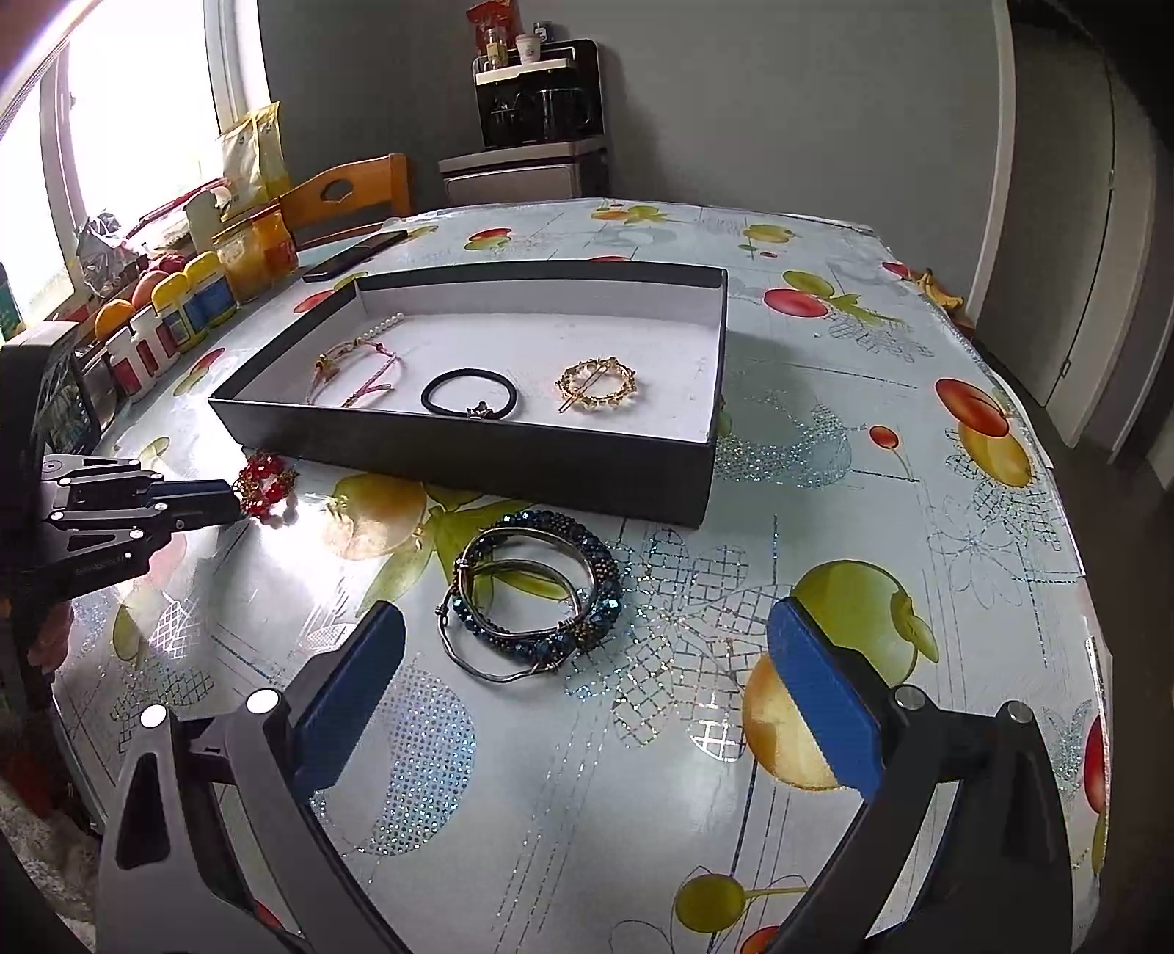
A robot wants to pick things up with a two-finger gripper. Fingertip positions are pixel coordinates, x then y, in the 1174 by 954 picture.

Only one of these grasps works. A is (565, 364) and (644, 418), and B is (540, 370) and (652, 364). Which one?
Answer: A

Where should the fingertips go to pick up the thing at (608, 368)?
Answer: [[537, 396], [657, 387]]

